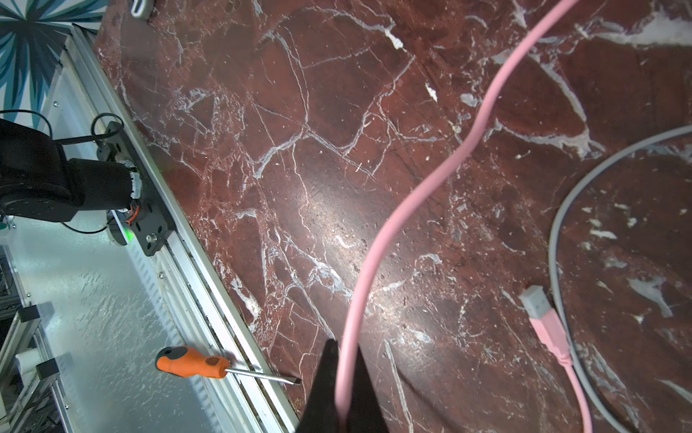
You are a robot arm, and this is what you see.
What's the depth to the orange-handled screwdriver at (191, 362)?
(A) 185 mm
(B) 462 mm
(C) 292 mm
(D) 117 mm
C
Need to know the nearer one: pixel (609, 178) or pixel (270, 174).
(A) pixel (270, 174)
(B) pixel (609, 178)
B
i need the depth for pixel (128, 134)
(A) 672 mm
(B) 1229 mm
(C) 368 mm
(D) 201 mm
C
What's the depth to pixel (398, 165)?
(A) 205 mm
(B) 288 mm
A
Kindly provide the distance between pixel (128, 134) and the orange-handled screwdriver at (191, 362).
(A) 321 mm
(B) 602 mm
A
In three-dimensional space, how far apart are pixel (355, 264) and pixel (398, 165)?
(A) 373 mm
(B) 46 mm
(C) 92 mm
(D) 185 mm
C
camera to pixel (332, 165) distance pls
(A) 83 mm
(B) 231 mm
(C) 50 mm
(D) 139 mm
B
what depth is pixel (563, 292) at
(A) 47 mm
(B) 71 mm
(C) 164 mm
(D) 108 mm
C
